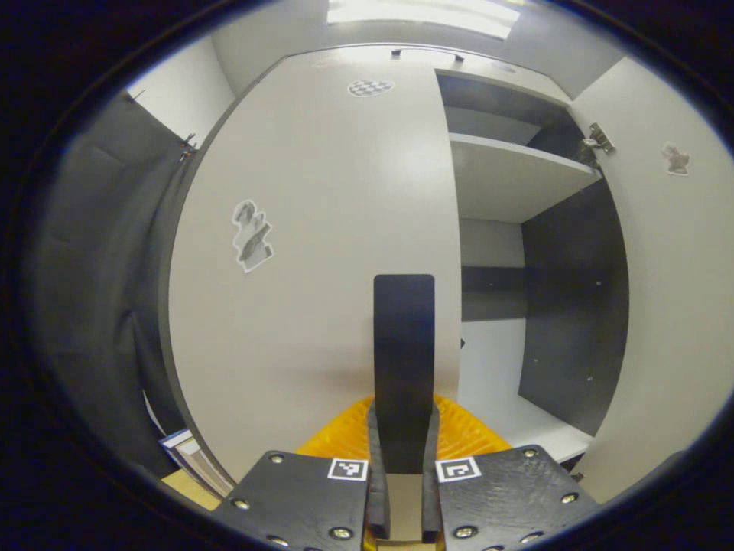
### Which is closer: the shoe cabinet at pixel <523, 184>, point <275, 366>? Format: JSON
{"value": "point <275, 366>"}

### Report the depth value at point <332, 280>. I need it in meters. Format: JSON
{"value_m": 0.168}

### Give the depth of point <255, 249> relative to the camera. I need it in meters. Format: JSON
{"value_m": 0.178}

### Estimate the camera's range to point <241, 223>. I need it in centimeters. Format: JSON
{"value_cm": 18.3}

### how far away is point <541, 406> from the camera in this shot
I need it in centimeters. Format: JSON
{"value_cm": 33.7}

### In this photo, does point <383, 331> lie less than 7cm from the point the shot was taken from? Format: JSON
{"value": false}

